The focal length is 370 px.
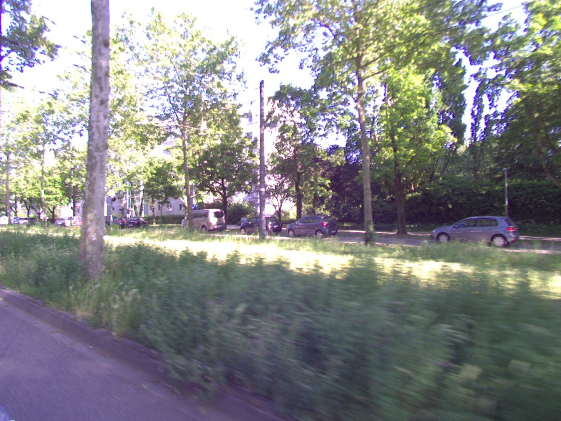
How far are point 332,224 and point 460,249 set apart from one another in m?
14.0

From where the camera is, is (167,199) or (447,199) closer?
(447,199)

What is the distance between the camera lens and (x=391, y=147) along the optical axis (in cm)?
2464

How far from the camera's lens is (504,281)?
7331 mm

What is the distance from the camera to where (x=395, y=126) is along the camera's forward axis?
23476 millimetres

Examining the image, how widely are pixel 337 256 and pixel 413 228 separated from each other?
2103 centimetres

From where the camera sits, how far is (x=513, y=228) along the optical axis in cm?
1828

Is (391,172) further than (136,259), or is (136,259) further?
(391,172)

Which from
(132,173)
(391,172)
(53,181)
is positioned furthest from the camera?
(53,181)

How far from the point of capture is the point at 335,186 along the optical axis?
41281mm

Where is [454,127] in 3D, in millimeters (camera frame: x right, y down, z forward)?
(14359, -6669, 30859)

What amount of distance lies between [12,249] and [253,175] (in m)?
30.3

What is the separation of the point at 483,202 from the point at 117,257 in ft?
92.1

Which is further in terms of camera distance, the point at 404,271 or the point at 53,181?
the point at 53,181

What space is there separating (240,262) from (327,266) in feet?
8.14

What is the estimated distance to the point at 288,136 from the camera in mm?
26760

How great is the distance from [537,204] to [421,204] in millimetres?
7809

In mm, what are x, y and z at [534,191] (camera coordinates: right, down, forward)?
(17816, -1322, 26395)

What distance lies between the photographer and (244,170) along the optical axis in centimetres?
3394

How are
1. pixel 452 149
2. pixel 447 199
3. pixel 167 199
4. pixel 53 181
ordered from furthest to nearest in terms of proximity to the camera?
pixel 53 181 → pixel 167 199 → pixel 452 149 → pixel 447 199

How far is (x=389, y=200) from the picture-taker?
39.4m

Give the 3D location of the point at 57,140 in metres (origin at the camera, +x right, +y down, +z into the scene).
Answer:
(-23.84, -7.27, 38.85)

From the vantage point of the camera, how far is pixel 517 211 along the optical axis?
27.2 metres
